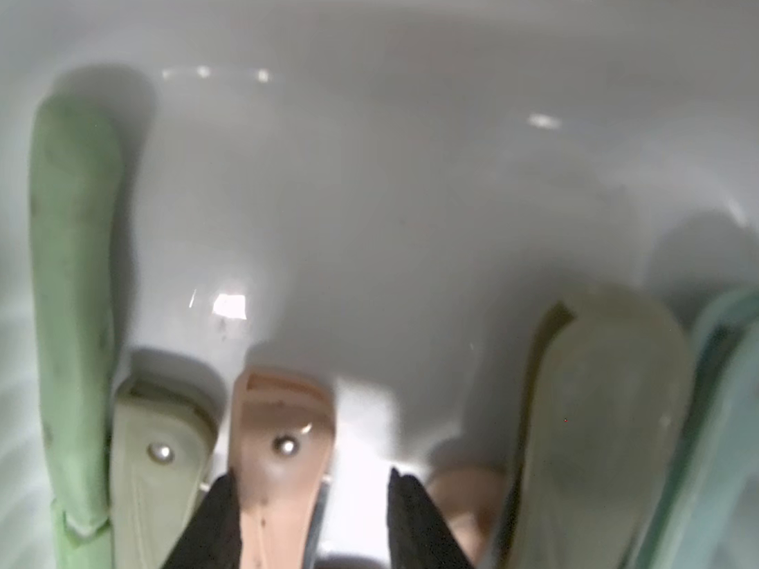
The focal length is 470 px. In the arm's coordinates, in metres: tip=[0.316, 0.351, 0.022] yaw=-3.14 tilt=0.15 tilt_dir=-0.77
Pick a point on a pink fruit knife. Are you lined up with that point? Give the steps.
Pink fruit knife: pixel (281, 476)
Spot straight below the gripper: (325, 490)
Offset right in the image: about -0.009 m
Offset up in the image: about 0.004 m
Image right, in the arm's axes = (cos(yaw), sin(yaw)) = (cos(-3.14), sin(-3.14)) = (-1.000, -0.002)
Image up, in the arm's axes = (-sin(yaw), cos(yaw)) = (0.002, -1.000)
Move = offset right * image right + offset up * image up = -0.009 * (-1.000, -0.002) + 0.004 * (0.002, -1.000) = (0.009, -0.004) m
Goal = tip + move = (0.316, 0.351) + (0.009, -0.004) = (0.325, 0.347) m
Length of the move = sqrt(0.009^2 + (-0.004)^2) = 0.010 m
Lined up (within 0.02 m)? 0.010 < 0.02, so yes
